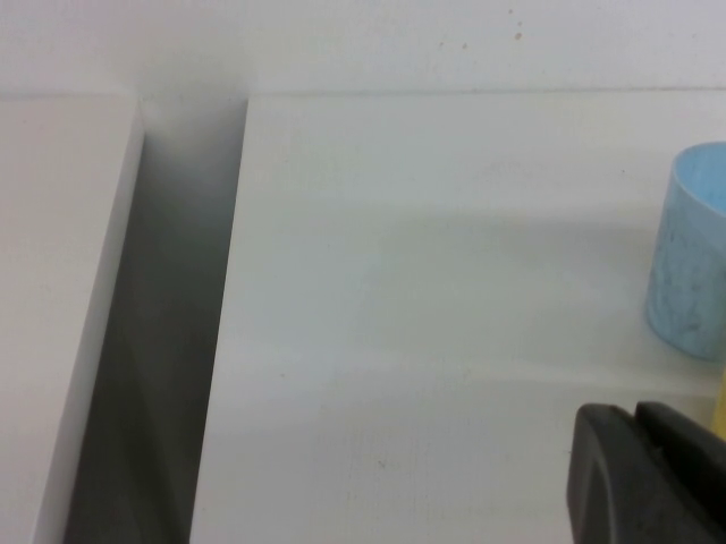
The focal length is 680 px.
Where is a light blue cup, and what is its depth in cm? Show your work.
Pixel: (692, 255)
Edges: (685, 150), (685, 351)
Size in the image = 351 − 150 = 201 px
Physical size ≈ 9.8 cm
Distance from the camera = focal length × physical size ÷ size in the image = 680 × 9.8 ÷ 201 = 33.2 cm
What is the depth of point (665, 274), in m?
0.331
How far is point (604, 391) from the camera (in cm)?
32.4
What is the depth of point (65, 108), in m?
0.553
